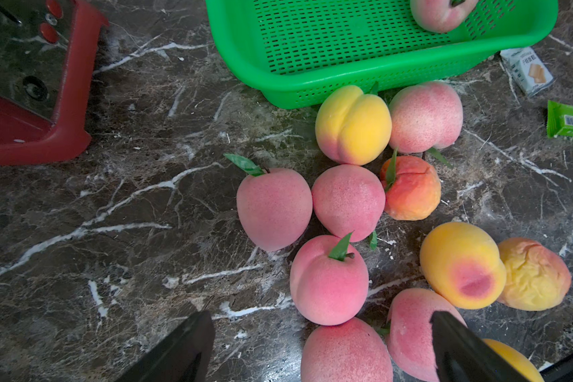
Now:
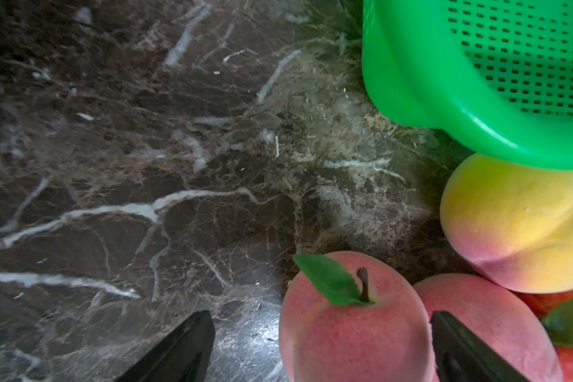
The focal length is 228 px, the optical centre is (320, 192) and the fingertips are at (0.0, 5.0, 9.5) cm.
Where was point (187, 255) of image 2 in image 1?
[192, 201]
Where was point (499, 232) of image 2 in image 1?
[327, 132]
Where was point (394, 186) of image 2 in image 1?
[297, 142]
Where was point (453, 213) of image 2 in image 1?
[317, 137]
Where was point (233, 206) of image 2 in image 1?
[211, 172]
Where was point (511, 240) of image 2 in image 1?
[332, 133]
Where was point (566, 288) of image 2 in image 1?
[378, 151]
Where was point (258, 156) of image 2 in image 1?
[219, 145]
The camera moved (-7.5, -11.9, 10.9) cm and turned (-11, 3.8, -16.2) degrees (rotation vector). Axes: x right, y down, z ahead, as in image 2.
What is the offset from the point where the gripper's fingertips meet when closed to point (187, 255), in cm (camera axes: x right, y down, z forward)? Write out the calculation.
Same point in image 1: (192, 201)
Lens distortion: small
With the camera's turn undone = (192, 201) rotated by (11, -3.8, 16.2) degrees = (177, 116)
Parallax in y = 116 - 255 = -139 px
Pixels from centre = 116 - 192 = -76 px
Depth = (focal length * move down - pixels from centre * move ahead) / parallax = (228 * (-11.9) - (-76) * 10.9) / (-139) = (-2713.2 - (-828.4)) / (-139) = -1884.8 / (-139) = 13.6 cm
Right of the camera: about -8.0 cm
Down from the camera: about 3.5 cm
Offset = (right, down, depth) - fingertips = (-8.0, 3.5, 13.6) - (0.0, 5.0, 9.5) = (-8.0, -1.5, 4.1) cm
Would closing now pinch that exact spot? no
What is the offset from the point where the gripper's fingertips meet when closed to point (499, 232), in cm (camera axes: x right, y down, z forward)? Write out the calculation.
Same point in image 1: (327, 132)
Lens distortion: small
With the camera's turn undone = (327, 132) rotated by (11, -3.8, 16.2) degrees = (336, 85)
Parallax in x = 336 - 499 = -163 px
Pixels from centre = 336 - 320 = 16 px
Depth = (focal length * move right - pixels from centre * move ahead) / parallax = (228 * (-7.5) - 16 * 10.9) / (-163) = (-1710 - 174.4) / (-163) = -1884.4 / (-163) = 11.6 cm
Right of the camera = (x - centre x) * depth / focal length = (499 - 320) * 11.6 / 228 = 9.1 cm
Down from the camera = (y - centre y) * depth / focal length = (232 - 192) * 11.6 / 228 = 2.0 cm
Offset = (right, down, depth) - fingertips = (9.1, 2.0, 11.6) - (0.0, 5.0, 9.5) = (9.1, -3.0, 2.1) cm
Would closing now pinch that exact spot? no
